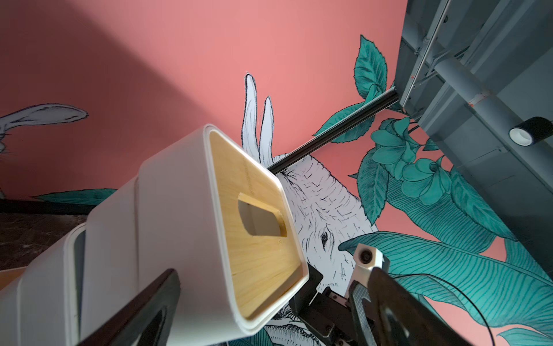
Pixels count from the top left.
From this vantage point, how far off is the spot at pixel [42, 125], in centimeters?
33.9 centimeters

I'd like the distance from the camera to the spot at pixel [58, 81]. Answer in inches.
11.8 inches

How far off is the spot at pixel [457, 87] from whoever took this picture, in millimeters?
1887 millimeters

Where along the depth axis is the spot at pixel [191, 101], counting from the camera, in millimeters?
426 millimeters

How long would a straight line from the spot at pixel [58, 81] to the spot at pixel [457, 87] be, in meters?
2.735 meters

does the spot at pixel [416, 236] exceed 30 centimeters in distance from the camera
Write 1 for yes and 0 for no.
1

